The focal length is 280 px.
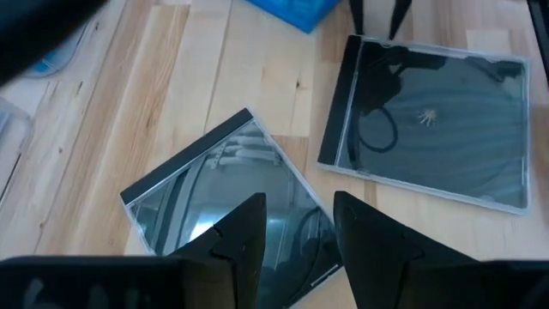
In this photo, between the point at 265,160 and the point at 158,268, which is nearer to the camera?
the point at 158,268

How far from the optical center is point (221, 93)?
26.1 cm

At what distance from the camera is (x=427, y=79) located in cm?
24.1

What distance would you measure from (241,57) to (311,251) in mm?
192

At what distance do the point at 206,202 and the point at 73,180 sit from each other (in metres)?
0.127

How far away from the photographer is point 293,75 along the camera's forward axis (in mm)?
261

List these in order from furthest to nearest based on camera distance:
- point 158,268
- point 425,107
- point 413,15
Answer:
point 413,15 > point 425,107 > point 158,268

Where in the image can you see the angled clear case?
(228, 202)

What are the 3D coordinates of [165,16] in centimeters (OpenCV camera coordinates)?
(-12.4, -15.7, 30.7)

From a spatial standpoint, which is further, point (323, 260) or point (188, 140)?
point (188, 140)

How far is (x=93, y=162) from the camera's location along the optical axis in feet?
0.812

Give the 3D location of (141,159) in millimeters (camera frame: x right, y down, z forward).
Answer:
(-120, 1, 244)

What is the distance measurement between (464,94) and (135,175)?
0.949ft

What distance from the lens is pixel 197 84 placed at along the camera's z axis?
268 millimetres

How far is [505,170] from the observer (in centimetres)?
20.9

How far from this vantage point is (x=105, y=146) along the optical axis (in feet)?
0.829

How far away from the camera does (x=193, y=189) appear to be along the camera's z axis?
22.5 centimetres

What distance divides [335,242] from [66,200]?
228mm
